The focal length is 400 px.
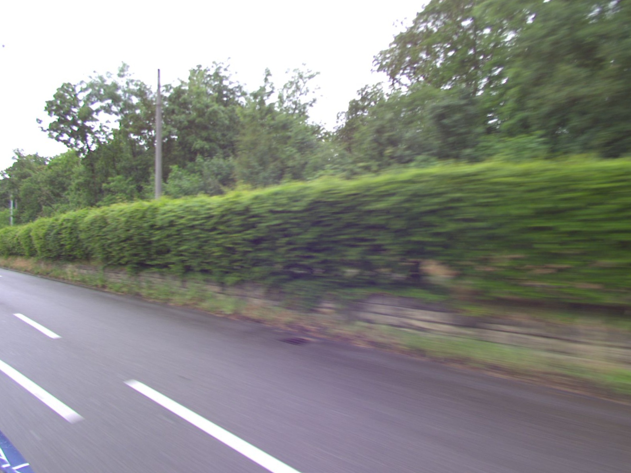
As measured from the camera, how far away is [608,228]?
14.4 ft

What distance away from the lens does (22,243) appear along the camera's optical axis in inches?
890

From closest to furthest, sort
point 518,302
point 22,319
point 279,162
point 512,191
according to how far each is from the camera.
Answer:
point 512,191
point 518,302
point 22,319
point 279,162

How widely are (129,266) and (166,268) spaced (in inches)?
65.2

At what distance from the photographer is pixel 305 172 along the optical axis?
61.5ft

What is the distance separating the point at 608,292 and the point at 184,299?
8.58 m

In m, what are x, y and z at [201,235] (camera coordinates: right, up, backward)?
(-2.72, 0.03, -9.38)

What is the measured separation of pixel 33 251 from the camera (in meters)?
21.8

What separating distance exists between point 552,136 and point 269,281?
11473mm

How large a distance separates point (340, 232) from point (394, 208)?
42.6 inches

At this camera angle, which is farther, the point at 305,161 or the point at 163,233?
the point at 305,161

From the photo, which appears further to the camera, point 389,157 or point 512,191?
point 389,157

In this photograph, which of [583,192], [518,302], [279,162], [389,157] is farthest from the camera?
[279,162]

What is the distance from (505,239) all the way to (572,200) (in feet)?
2.78

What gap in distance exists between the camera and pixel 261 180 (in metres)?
17.5

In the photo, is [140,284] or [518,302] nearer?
[518,302]

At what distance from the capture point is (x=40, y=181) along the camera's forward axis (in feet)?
149

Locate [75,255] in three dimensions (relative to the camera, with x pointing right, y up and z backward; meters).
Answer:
(-10.14, -0.79, -16.41)

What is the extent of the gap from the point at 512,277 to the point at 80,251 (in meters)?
16.3

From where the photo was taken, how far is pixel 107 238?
1301cm

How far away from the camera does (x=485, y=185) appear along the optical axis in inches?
201

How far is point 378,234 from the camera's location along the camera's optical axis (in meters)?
6.13

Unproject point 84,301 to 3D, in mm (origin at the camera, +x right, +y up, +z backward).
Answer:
(-6406, -1757, -10805)
